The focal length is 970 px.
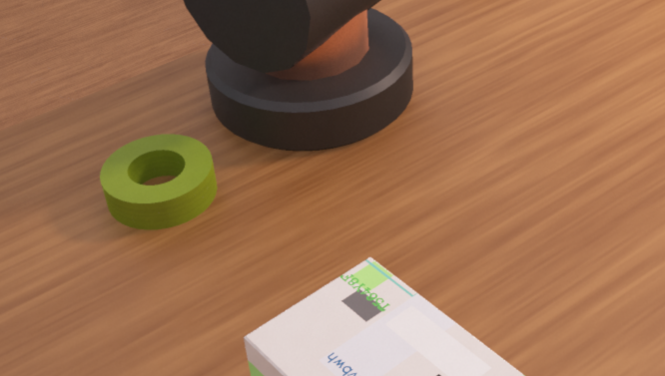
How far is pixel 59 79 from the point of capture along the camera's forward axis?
2.090 meters

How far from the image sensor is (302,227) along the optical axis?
52.6cm

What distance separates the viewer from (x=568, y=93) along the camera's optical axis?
1.988 ft

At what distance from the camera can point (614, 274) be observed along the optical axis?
0.482 meters

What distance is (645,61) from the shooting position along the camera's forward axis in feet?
2.060

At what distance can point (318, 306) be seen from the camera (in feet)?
1.223

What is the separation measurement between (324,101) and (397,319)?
0.217 m

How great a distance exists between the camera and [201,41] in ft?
7.129

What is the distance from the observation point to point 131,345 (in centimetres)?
46.9

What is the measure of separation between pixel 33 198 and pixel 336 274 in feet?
0.619

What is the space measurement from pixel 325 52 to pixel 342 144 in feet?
0.180

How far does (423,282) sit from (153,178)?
17.8 centimetres

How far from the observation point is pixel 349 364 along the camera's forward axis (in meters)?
0.350

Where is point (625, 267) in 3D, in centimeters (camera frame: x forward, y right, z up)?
(48.5, 14.7, -4.0)

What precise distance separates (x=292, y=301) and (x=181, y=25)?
1.831 m

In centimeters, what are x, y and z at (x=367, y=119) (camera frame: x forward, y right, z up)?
(57.1, 2.1, 4.0)

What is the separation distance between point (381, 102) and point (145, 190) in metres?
0.146

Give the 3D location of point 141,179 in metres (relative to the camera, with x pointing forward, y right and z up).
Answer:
(0.562, -0.110, 0.005)
